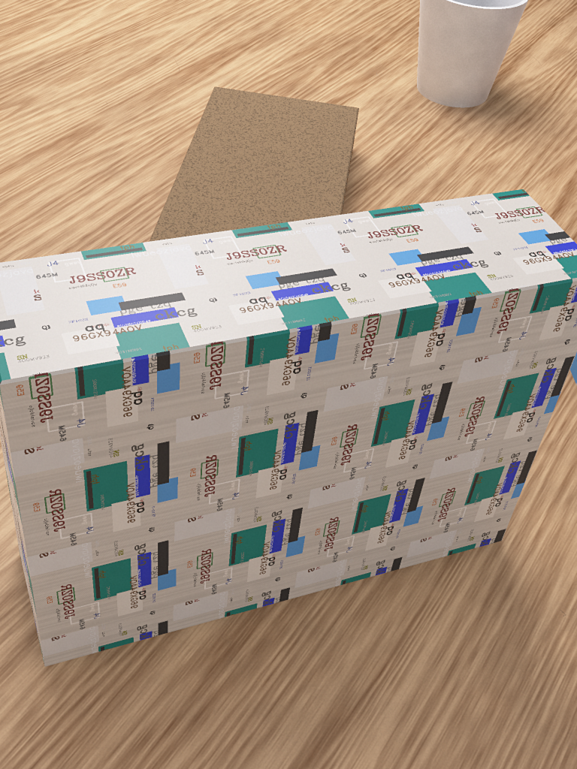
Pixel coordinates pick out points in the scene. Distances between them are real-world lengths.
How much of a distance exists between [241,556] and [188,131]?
40.6cm

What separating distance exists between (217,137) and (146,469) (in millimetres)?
357

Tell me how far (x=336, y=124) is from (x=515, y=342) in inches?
13.69

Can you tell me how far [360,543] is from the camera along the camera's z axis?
0.40 m

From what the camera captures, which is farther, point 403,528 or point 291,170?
point 291,170

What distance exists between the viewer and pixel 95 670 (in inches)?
14.86

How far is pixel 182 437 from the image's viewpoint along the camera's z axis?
31.4 cm

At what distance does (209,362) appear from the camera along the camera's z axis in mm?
295

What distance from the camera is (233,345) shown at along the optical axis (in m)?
0.29

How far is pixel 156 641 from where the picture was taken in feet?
1.28

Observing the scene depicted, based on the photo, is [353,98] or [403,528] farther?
[353,98]

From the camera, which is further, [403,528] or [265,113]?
[265,113]

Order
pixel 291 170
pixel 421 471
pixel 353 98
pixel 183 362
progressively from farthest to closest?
pixel 353 98 > pixel 291 170 > pixel 421 471 > pixel 183 362

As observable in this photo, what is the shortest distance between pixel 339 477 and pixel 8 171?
380 millimetres

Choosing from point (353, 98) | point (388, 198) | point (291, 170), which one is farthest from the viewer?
point (353, 98)

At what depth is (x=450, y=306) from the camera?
0.32 metres

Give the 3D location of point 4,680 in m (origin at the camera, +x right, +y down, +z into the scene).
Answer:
(-0.110, 0.115, 0.371)

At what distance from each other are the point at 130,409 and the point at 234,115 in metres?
0.40

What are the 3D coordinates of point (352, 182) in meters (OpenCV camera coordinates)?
(0.044, -0.139, 0.660)

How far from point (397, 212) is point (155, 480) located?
131 millimetres

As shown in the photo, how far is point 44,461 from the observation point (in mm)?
298

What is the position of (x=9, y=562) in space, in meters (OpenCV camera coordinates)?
(-0.119, 0.076, 0.410)

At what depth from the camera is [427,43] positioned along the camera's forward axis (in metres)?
0.73
